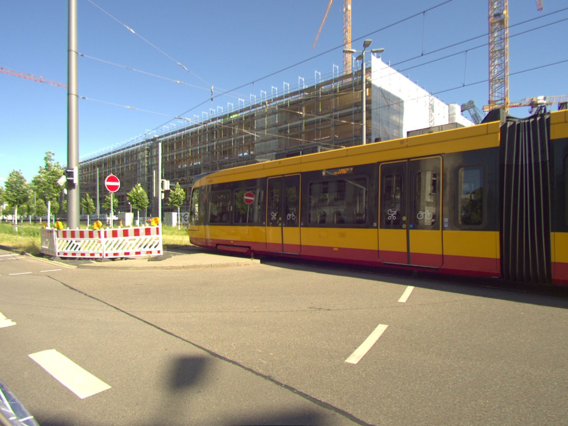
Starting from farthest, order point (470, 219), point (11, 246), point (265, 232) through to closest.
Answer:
point (11, 246) > point (265, 232) > point (470, 219)

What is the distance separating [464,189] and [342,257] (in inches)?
135

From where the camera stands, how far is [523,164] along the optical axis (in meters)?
6.60

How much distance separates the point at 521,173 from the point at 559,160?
1.93ft

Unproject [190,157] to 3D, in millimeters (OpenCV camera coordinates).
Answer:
(-19097, -11082, 72334)

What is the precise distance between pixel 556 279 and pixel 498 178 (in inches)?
77.7

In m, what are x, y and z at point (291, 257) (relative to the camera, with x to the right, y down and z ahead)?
(0.23, 1.31, 10.87)

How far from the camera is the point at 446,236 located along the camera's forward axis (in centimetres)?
751

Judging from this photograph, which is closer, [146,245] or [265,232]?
[265,232]

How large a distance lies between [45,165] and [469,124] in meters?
25.0

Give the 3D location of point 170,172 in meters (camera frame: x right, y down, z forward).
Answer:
(-25.25, -8.70, 78.33)

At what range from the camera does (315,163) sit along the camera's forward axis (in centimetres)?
1018

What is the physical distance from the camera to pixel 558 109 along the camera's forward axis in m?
6.26

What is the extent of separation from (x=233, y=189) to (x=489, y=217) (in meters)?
8.32

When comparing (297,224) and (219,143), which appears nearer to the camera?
(297,224)

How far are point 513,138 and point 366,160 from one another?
3.17m

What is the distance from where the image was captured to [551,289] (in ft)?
22.9

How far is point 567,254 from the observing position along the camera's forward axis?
6.11 m

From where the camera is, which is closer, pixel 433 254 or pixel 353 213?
pixel 433 254

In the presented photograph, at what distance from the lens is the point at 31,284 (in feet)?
26.9

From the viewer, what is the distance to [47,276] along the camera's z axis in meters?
9.28

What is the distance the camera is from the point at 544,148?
635 centimetres

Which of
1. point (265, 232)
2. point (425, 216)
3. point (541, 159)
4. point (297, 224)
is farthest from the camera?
point (265, 232)
